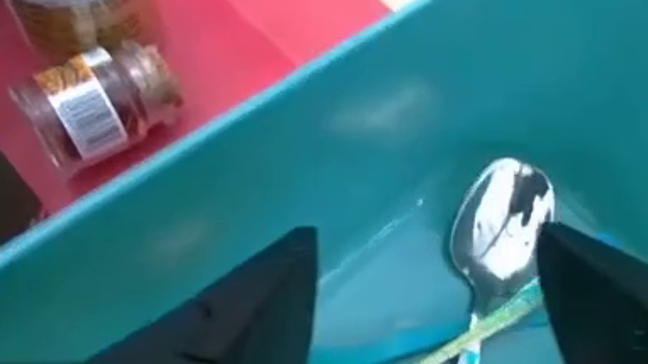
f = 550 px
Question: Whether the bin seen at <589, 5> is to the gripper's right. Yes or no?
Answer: yes

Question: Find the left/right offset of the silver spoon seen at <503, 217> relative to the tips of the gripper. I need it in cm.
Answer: right: 4.3

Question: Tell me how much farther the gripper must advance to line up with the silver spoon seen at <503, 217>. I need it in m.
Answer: 0.106

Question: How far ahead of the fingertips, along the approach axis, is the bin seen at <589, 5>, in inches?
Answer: 4.1

